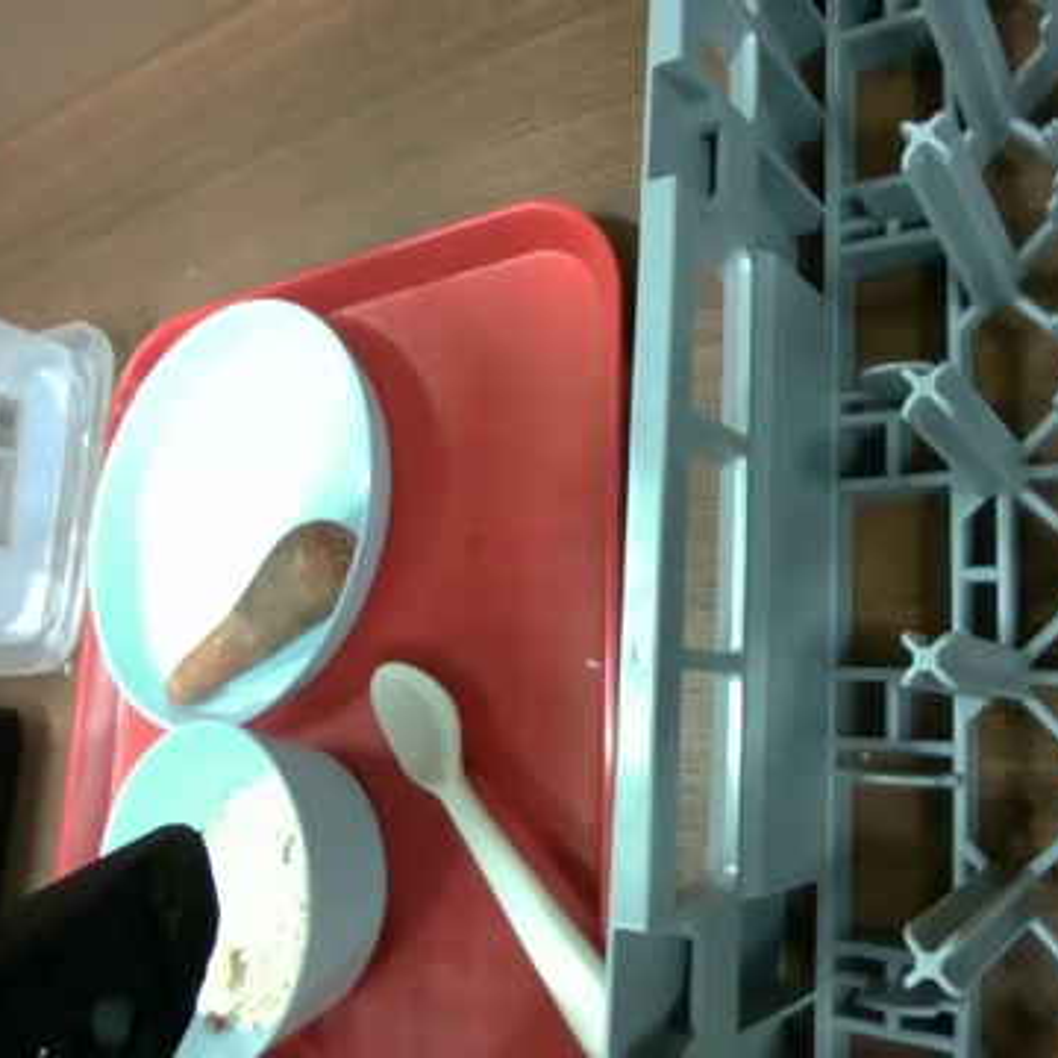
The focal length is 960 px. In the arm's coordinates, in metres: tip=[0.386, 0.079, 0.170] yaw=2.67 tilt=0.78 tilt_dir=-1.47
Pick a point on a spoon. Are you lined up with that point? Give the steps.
Spoon: pixel (418, 715)
Spot straight below the gripper: (989, 786)
Gap right in the picture ≈ -0.193 m
Gap up in the picture ≈ 0.017 m
Picture right, in the arm's axes = (cos(yaw), sin(yaw)) = (cos(2.67), sin(2.67)) = (-0.891, 0.454)
Picture up, in the arm's axes = (-sin(yaw), cos(yaw)) = (-0.454, -0.891)
Move = gap right × picture right + gap up × picture up = -0.193 × (-0.891, 0.454) + 0.017 × (-0.454, -0.891) = (0.164, -0.103) m
Target = tip + move = (0.386, 0.079) + (0.164, -0.103) = (0.550, -0.024) m
Length of the move = √(0.164² + (-0.103)²) = 0.194 m
Lined up (within 0.02 m)? 0.194 ≥ 0.02, so no
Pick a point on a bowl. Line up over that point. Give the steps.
Bowl: pixel (210, 759)
Spot straight below the gripper: (989, 786)
Gap right in the picture ≈ -0.272 m
Gap up in the picture ≈ 0.001 m
Picture right, in the arm's axes = (cos(yaw), sin(yaw)) = (cos(2.67), sin(2.67)) = (-0.891, 0.454)
Picture up, in the arm's axes = (-sin(yaw), cos(yaw)) = (-0.454, -0.891)
Move = gap right × picture right + gap up × picture up = -0.272 × (-0.891, 0.454) + 0.001 × (-0.454, -0.891) = (0.242, -0.124) m
Target = tip + move = (0.386, 0.079) + (0.242, -0.124) = (0.628, -0.045) m
Length of the move = √(0.242² + (-0.124)²) = 0.272 m
Lined up before moving (within 0.02 m)? 0.272 ≥ 0.02, so no
